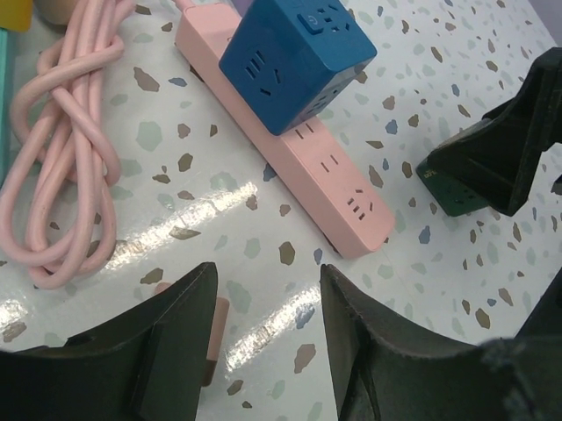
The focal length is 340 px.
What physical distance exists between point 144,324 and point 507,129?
22.8 cm

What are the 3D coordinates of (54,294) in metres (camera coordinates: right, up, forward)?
(-0.120, -0.042, 0.174)

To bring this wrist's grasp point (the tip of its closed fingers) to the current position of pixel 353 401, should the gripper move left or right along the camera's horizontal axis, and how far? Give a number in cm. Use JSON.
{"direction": "right", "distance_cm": 2.4}

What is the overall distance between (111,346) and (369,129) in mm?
278

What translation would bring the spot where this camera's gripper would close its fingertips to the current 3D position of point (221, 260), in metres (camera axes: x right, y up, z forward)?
(-0.033, -0.006, 0.067)

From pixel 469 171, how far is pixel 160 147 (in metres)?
0.220

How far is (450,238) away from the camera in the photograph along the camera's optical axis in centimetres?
30.5

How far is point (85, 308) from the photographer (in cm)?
17.8

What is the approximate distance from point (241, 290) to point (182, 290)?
0.364 ft

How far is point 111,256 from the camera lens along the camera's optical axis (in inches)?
7.48

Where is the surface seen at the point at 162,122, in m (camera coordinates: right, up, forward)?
(-0.082, 0.060, 0.224)

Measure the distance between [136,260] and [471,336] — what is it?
0.268 m

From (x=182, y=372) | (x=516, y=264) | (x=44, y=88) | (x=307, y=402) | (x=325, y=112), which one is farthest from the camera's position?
(x=516, y=264)

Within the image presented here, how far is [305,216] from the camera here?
24.9cm

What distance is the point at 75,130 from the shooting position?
0.549 feet

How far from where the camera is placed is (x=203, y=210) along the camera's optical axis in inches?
8.63

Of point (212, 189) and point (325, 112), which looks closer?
point (212, 189)

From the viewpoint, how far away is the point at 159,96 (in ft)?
0.749

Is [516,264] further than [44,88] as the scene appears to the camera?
Yes

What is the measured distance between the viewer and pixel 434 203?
310mm

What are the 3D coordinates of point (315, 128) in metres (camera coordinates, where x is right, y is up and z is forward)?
(0.020, 0.060, 0.240)

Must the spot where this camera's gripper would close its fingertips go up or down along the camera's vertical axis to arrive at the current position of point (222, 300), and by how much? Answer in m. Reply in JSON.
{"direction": "down", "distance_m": 0.023}

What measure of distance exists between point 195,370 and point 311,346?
0.421ft

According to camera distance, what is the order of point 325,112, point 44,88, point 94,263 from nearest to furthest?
point 44,88
point 94,263
point 325,112

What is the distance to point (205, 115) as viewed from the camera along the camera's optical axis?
23.8 centimetres

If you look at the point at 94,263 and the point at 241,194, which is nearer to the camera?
the point at 94,263

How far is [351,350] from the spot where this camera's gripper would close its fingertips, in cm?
7.1
